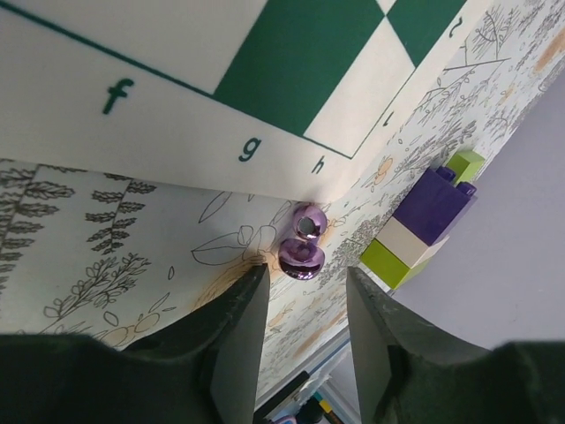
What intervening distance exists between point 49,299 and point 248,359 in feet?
0.16

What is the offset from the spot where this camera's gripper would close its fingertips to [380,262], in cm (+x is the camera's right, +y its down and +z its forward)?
(5.8, 1.4, 10.3)

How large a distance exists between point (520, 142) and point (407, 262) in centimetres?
28.1

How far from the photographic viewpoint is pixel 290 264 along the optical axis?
142 mm

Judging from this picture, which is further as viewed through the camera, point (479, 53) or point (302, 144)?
point (479, 53)

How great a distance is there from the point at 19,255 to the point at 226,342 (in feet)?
0.13

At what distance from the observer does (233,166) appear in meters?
0.09

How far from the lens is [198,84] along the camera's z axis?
0.225 feet

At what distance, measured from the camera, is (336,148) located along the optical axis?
0.12 m

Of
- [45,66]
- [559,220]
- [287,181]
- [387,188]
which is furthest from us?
[559,220]

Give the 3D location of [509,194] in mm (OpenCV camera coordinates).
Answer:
(276, -21, 440)

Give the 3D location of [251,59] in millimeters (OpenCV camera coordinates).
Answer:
(-6, -29, 73)

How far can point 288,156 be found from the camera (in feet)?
0.35

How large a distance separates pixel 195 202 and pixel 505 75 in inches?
8.13

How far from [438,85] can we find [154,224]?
0.409 feet

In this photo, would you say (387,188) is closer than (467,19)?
No

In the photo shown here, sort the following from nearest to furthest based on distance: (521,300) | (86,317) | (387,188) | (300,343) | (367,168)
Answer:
(86,317) < (367,168) < (387,188) < (300,343) < (521,300)

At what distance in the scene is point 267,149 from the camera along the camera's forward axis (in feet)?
0.32

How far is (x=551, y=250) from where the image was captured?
0.43 meters

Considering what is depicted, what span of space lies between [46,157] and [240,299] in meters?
0.06

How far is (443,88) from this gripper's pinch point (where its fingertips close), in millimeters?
95

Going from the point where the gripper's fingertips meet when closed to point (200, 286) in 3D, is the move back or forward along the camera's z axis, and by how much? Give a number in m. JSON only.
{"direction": "back", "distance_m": 0.023}

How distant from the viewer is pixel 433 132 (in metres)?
0.19

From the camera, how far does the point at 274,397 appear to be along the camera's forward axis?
16.07 inches

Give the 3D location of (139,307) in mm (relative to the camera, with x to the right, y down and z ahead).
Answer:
(-40, 27, 109)

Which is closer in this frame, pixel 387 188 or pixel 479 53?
pixel 479 53

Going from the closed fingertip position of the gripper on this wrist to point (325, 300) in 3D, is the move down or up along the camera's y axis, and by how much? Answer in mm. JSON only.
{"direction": "down", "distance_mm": 44}
